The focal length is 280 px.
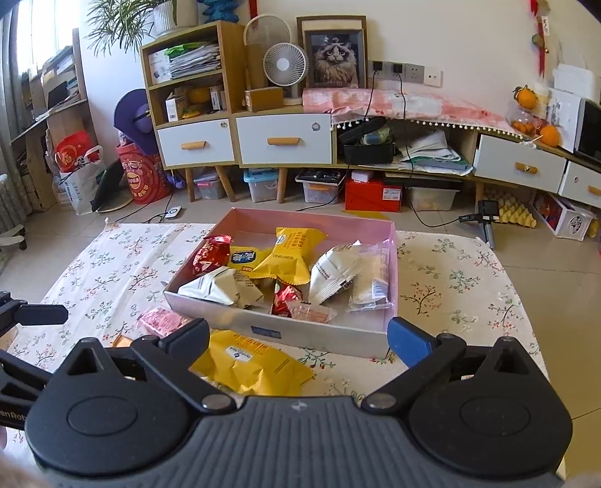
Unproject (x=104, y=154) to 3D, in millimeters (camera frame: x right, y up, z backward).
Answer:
(-1273, 671, -1432)

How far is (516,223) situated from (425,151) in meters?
0.575

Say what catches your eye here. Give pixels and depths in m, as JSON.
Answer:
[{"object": "pink box", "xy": [301, 340], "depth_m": 0.269}]

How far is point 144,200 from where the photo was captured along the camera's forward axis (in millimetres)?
1321

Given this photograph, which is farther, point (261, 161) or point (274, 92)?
point (261, 161)

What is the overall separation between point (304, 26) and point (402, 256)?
108.7 centimetres

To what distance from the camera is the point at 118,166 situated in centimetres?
128.7

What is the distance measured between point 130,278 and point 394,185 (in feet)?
3.119

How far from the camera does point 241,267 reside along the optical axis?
34.7 centimetres

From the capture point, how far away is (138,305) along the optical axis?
34.0cm

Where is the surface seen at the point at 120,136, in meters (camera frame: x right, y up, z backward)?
(-0.936, 0.631, -1.157)

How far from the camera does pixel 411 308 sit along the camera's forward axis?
31.0 cm

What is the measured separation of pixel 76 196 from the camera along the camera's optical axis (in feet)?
4.192

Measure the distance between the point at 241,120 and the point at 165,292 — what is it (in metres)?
0.872

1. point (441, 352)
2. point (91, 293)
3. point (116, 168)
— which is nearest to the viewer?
point (441, 352)

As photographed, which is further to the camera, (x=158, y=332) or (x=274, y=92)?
(x=274, y=92)

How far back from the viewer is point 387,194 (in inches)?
41.17

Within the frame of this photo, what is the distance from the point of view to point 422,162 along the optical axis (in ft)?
2.991
